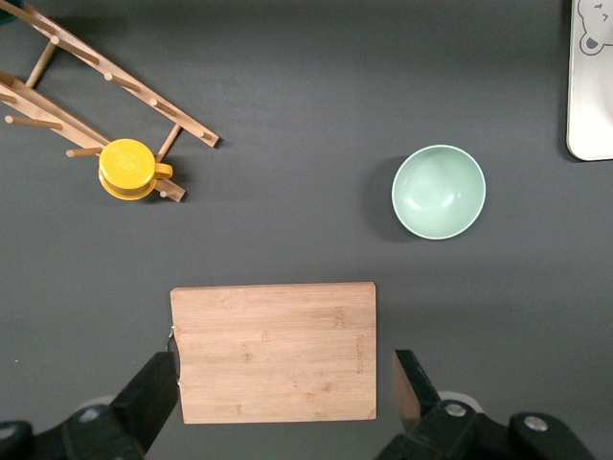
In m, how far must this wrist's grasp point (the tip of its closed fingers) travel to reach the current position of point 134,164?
0.411

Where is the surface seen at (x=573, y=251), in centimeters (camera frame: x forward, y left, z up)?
(59.8, -42.9, -2.8)

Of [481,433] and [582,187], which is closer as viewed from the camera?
[481,433]

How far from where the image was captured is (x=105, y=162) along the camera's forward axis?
0.465 m

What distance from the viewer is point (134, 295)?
2.016 feet

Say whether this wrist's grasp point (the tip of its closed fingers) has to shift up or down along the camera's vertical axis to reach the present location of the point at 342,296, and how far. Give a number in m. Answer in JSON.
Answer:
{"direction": "down", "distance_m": 0.038}

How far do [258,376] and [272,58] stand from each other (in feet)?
1.663

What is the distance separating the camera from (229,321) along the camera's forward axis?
1.985ft

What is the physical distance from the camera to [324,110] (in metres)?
0.569

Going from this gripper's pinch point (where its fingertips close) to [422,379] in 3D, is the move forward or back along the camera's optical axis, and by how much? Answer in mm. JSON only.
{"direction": "back", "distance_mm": 41}

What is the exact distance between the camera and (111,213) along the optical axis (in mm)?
594

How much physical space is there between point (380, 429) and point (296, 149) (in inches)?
19.70

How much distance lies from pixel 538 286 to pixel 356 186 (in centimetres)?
34.4

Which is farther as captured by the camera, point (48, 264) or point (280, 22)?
point (48, 264)

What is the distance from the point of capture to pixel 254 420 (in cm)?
63.4

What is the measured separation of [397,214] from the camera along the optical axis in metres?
0.543

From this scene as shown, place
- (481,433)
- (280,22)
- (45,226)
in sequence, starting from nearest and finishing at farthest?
1. (481,433)
2. (280,22)
3. (45,226)

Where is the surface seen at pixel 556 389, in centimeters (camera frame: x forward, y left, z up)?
(63.3, -42.6, -26.7)

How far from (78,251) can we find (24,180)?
5.42 inches

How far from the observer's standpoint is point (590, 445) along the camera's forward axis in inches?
25.48

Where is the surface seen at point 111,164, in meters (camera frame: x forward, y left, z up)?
(0.468, 0.251, 0.088)

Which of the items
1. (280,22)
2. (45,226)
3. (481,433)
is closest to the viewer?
(481,433)

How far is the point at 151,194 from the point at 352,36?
0.393 m

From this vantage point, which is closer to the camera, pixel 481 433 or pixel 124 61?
pixel 481 433

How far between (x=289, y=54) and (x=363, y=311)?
1.364 feet

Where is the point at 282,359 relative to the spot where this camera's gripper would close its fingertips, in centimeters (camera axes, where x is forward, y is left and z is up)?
(45.1, 3.5, -14.6)

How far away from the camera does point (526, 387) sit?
63.3cm
